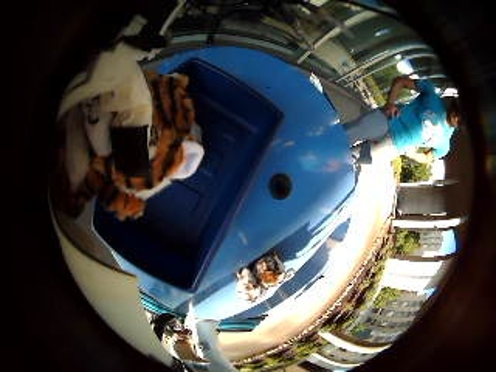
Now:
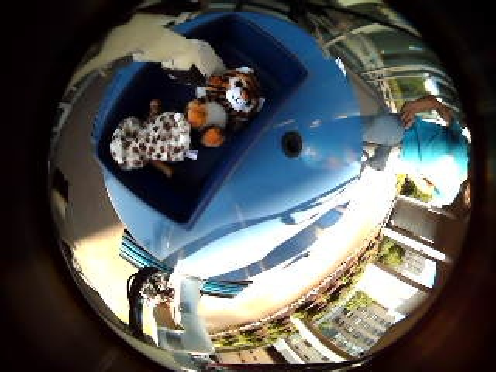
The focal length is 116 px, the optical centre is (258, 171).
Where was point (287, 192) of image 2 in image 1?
[285, 232]
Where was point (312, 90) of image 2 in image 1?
[291, 121]
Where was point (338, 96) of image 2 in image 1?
[319, 118]
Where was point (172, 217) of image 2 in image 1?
[179, 281]
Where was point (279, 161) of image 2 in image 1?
[271, 208]
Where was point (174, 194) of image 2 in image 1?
[175, 257]
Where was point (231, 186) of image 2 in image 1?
[228, 240]
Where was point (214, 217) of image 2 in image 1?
[218, 269]
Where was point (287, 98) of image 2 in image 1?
[265, 152]
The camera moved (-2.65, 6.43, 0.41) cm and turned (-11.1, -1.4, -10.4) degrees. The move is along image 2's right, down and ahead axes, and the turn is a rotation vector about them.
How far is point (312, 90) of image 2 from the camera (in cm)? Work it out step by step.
In image 1: (291, 121)
Lens distortion: too large to triangulate
Estimated depth ≈ 32.1 cm
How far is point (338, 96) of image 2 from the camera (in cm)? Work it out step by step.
In image 1: (319, 118)
Lens distortion: too large to triangulate
Estimated depth ≈ 37.5 cm
